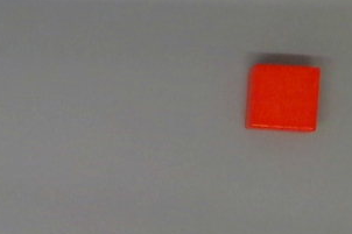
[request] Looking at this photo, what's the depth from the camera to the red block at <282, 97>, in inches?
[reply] 19.2 in
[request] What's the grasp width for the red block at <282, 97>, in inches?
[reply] 1.9 in
